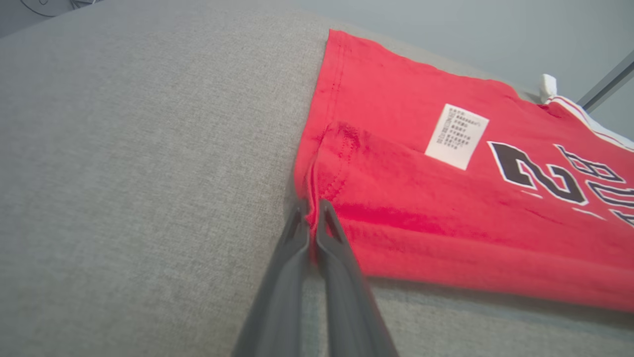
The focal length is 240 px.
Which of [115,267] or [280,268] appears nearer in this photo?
[280,268]

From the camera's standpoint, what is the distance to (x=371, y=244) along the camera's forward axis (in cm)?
10.5

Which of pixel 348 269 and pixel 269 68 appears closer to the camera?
pixel 348 269

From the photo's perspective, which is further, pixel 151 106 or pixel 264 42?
pixel 264 42

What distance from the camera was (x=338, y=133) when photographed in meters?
0.142

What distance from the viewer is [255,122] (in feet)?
0.510

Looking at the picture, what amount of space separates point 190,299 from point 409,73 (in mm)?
246

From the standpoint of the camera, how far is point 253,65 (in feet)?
0.644

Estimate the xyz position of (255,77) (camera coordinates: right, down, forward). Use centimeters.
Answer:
(-4.6, -7.2, 18.5)

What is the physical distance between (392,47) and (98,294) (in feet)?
1.061

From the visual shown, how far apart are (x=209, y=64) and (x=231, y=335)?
0.591ft

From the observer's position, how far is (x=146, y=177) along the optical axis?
0.120m

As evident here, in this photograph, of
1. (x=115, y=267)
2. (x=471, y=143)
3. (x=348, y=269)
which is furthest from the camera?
(x=471, y=143)

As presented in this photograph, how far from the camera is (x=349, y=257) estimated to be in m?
0.073

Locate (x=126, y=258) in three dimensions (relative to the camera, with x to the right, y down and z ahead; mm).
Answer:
(-79, 36, 99)

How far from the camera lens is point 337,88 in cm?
18.9

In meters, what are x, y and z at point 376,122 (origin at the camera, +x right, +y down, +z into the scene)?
(0.043, -0.035, 0.172)

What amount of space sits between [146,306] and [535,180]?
23.6cm

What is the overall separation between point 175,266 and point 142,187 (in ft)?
0.143

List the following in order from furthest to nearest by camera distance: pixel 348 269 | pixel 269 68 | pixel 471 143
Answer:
pixel 269 68
pixel 471 143
pixel 348 269

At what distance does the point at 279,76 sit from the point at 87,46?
0.485 feet

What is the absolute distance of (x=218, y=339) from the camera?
0.091 meters

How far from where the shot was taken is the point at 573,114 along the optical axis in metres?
0.250
